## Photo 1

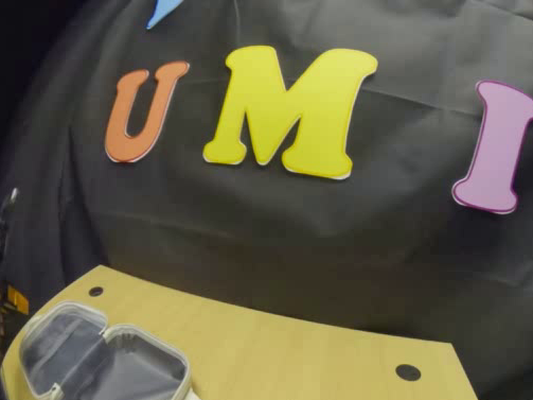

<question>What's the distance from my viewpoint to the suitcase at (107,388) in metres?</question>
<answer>Approx. 0.448 m</answer>
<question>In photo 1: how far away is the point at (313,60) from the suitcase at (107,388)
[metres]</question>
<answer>Approx. 0.781 m</answer>
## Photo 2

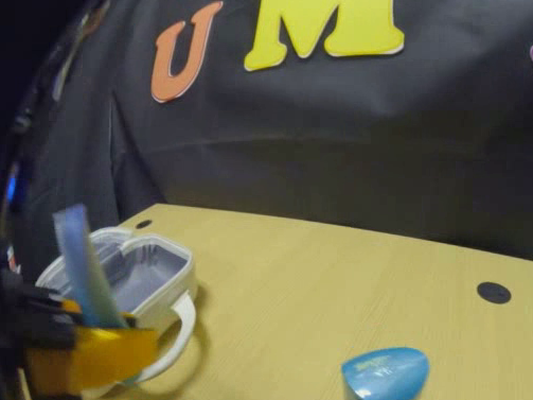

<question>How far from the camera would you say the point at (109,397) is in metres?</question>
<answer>Approx. 0.334 m</answer>
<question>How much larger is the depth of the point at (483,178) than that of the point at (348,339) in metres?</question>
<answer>Approx. 0.150 m</answer>
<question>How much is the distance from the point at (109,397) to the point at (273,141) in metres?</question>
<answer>Approx. 0.601 m</answer>
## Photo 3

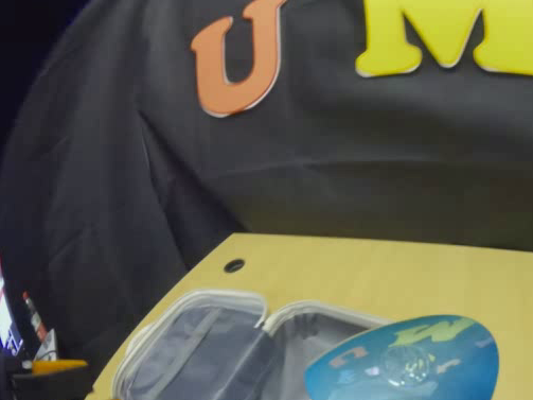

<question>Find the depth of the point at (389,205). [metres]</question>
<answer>Approx. 0.673 m</answer>
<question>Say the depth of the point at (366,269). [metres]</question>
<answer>Approx. 0.617 m</answer>
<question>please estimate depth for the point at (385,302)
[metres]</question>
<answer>Approx. 0.508 m</answer>
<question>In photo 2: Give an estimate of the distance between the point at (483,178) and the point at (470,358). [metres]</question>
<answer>Approx. 0.370 m</answer>
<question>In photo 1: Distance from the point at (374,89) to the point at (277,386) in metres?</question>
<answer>Approx. 0.674 m</answer>
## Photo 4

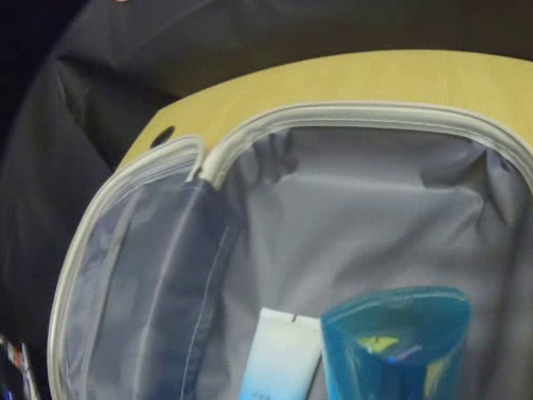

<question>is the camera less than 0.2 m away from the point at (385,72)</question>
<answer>No</answer>
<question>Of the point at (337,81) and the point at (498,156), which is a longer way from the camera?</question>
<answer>The point at (337,81)</answer>
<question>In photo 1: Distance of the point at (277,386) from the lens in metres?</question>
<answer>Approx. 0.540 m</answer>
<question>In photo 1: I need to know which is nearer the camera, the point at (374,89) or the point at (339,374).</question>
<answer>The point at (339,374)</answer>
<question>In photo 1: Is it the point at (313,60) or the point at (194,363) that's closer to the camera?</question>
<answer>The point at (194,363)</answer>
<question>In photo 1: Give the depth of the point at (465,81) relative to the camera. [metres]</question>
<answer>Approx. 0.614 m</answer>
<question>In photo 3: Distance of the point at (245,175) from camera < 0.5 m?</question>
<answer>No</answer>
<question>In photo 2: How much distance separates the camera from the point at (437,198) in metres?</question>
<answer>Approx. 0.593 m</answer>
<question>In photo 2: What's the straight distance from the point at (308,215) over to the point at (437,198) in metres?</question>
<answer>Approx. 0.281 m</answer>
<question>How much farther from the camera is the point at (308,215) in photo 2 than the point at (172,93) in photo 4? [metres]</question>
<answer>0.185 m</answer>
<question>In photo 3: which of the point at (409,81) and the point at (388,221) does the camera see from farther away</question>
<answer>The point at (388,221)</answer>
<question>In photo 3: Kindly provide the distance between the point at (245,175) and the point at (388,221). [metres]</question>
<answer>Approx. 0.352 m</answer>
